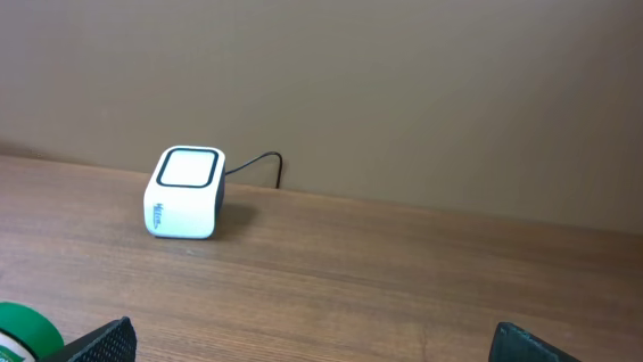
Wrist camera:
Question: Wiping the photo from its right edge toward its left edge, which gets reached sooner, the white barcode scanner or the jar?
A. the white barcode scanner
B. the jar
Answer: A.

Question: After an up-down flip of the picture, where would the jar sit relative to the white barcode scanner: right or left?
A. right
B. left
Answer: B.

